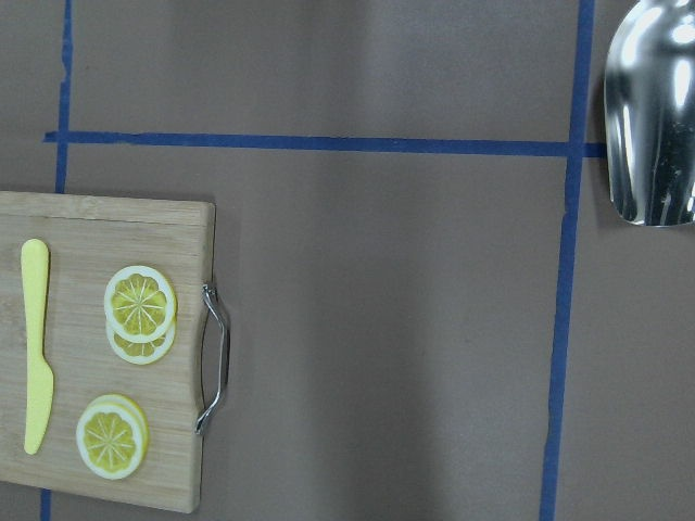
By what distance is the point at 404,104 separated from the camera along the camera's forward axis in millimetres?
364

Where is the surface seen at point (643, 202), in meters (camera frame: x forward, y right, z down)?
(0.323, 0.189, -0.036)

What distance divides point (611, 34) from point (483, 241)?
163mm

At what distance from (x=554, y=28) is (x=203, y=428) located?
1.266ft

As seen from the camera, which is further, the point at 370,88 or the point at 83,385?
the point at 83,385

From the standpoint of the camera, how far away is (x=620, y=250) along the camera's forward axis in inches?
13.36

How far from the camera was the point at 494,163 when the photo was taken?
353 mm

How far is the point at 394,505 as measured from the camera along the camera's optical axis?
1.217 ft

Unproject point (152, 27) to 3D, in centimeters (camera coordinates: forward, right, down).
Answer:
(39.9, -15.6, -18.4)

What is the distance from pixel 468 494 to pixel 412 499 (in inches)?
1.62

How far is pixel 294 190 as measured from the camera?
1.247 feet

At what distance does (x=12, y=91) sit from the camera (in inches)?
16.71

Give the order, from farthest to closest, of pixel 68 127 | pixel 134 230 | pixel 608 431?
pixel 68 127
pixel 134 230
pixel 608 431

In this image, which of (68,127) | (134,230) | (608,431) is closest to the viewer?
(608,431)

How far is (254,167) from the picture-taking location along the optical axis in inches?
15.18

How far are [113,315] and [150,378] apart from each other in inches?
2.20

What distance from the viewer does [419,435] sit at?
0.367m

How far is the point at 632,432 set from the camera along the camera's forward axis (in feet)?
1.116

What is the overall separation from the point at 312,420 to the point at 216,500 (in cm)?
10.4

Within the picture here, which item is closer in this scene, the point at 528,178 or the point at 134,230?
the point at 528,178

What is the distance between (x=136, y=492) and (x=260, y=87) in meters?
0.328

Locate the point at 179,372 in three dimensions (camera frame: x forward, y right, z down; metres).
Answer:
(0.382, -0.129, 0.087)

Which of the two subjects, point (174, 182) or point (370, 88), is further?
point (174, 182)
